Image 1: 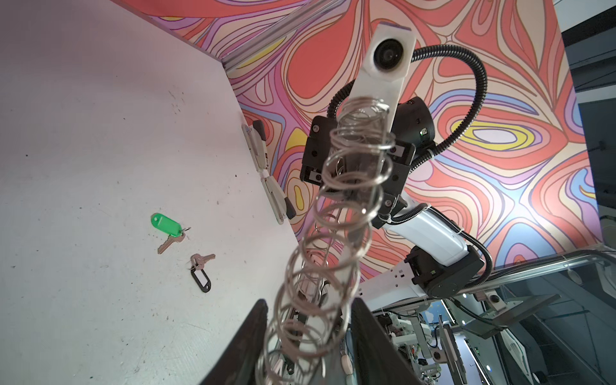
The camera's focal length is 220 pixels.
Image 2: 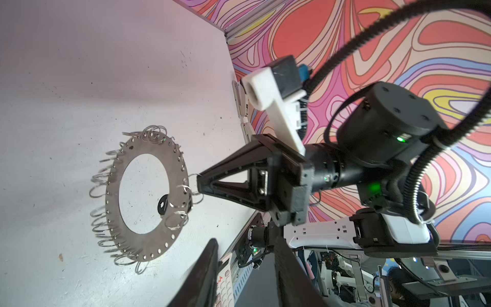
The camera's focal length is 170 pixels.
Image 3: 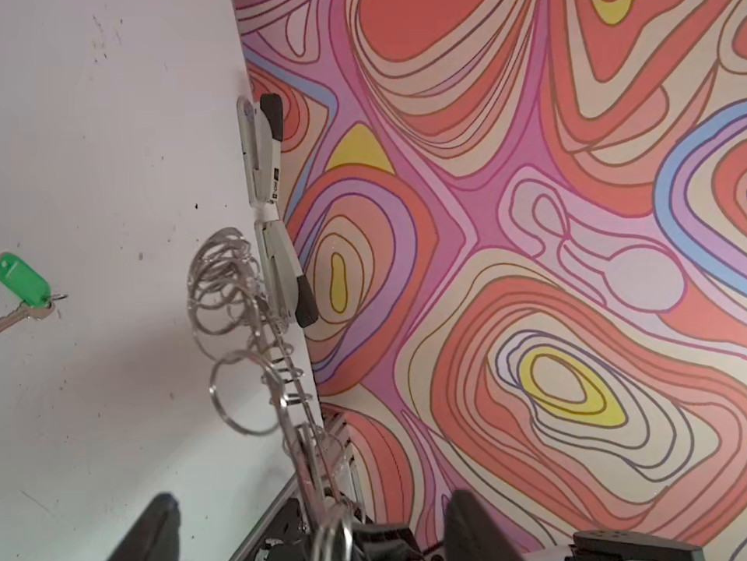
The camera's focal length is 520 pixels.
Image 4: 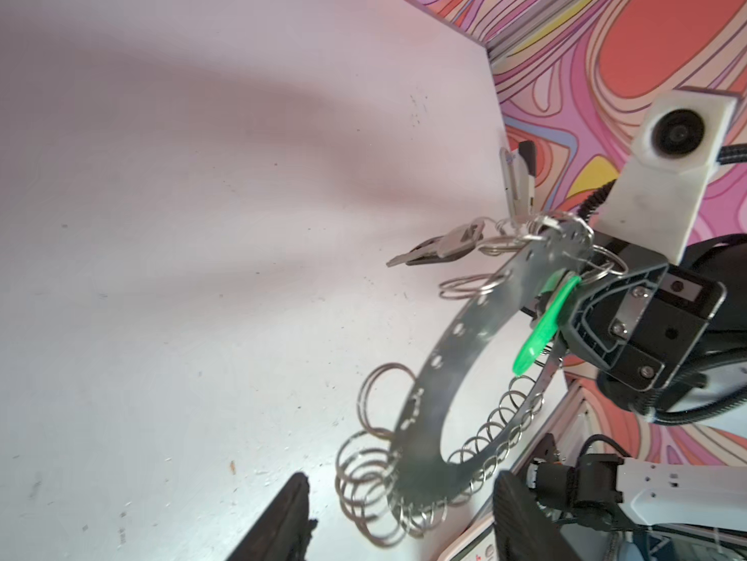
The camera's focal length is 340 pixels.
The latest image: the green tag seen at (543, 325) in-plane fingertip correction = right: 5.8 cm, then up: 1.6 cm
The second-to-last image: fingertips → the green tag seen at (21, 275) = 38.8 cm
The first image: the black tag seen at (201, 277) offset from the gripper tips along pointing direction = 19.7 cm
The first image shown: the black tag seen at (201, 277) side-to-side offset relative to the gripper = left: 17.9 cm
